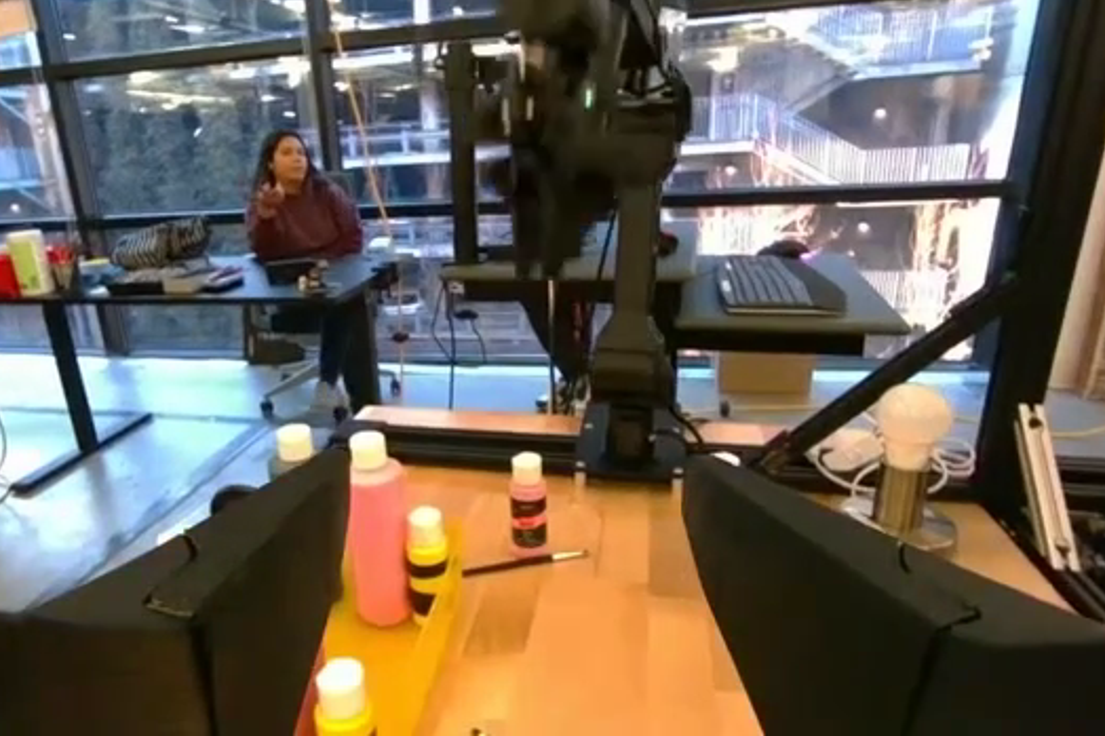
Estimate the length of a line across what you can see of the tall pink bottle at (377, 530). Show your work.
Physical span ≈ 16.4 cm
Edge pixels: (372, 430), (382, 624)
Span in the image = √((382 − 372)² + (624 − 430)²) = 194 px
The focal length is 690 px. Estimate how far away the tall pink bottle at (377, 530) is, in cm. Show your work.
Depth = focal length × physical span / span in the image = 690 × 16.4 / 194 = 58.3 cm
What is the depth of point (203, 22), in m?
3.480
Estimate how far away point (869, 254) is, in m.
3.215
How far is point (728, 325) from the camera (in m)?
1.134
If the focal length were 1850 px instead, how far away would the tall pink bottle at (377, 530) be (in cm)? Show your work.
Depth = focal length × physical span / span in the image = 1850 × 16.4 / 194 = 156.4 cm
